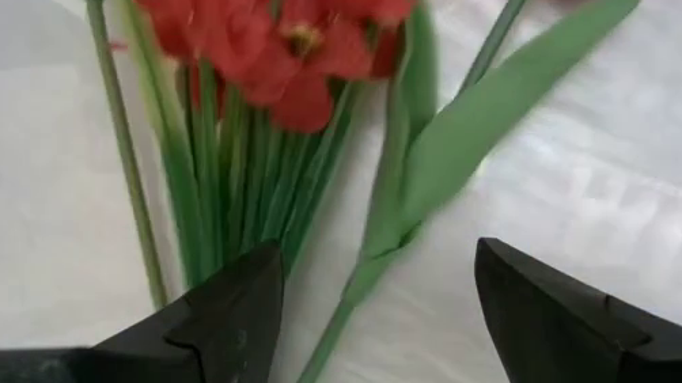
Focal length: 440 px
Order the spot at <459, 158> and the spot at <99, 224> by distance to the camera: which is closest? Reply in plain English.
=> Of the spot at <459, 158> and the spot at <99, 224>, the camera is closer to the spot at <459, 158>.
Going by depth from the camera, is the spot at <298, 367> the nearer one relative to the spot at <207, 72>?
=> No.
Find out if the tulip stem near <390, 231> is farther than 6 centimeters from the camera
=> Yes.
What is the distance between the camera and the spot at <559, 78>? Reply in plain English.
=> The spot at <559, 78> is at a depth of 12.7 centimeters.
